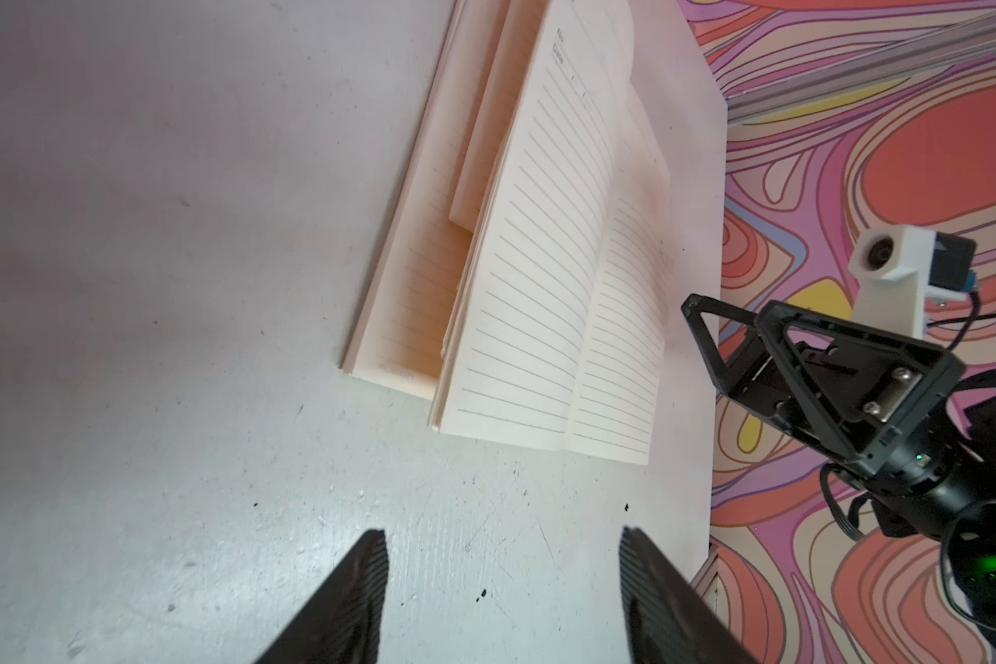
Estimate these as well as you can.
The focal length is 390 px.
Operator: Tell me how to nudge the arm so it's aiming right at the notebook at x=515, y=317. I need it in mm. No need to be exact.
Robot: 7 mm to the right, 11 mm up
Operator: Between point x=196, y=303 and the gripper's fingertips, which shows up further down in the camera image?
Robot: The gripper's fingertips
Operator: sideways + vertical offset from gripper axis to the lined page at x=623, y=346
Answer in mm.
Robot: 113 mm to the right, 86 mm down
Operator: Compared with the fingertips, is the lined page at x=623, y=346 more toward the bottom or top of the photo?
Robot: Top
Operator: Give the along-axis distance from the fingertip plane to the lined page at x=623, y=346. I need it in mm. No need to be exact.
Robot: 251 mm
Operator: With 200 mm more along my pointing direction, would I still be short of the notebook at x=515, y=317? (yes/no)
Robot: No
